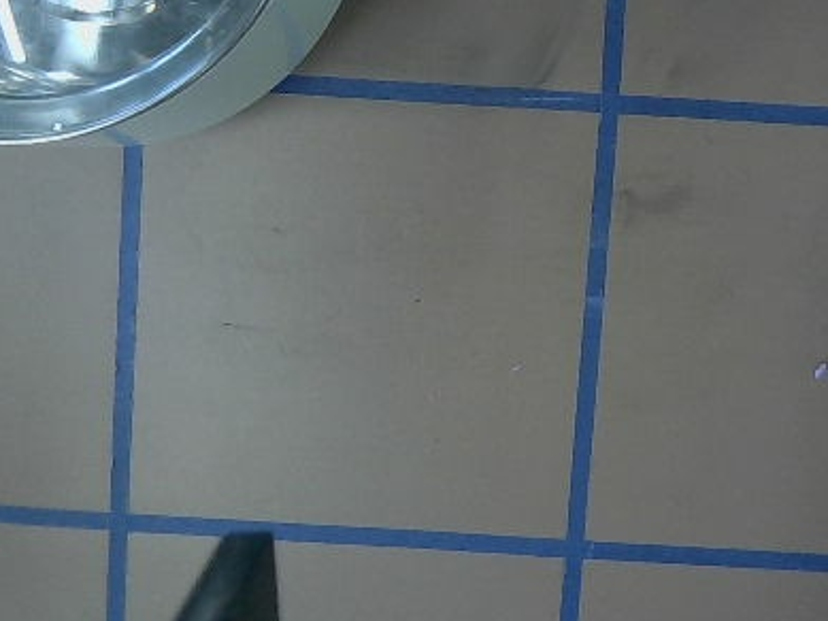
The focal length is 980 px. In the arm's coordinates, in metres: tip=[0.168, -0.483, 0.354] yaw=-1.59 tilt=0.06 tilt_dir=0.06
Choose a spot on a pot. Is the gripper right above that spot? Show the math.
Pot: at (269, 35)
Where the gripper would land: (526, 273)
Offset right in the picture ≈ -0.106 m
Offset up in the picture ≈ 0.114 m
Picture right, in the arm's axes = (cos(yaw), sin(yaw)) = (cos(-1.59), sin(-1.59)) = (-0.019, -1.000)
Picture up, in the arm's axes = (-sin(yaw), cos(yaw)) = (1.000, -0.019)
Move = offset right * picture right + offset up * picture up = -0.106 * (-0.019, -1.000) + 0.114 * (1.000, -0.019) = (0.116, 0.104) m
Target = tip + move = (0.168, -0.483) + (0.116, 0.104) = (0.284, -0.379) m
Distance to move = sqrt(0.116^2 + 0.104^2) = 0.156 m
Lined up (within 0.02 m)? 0.156 >= 0.02, so no
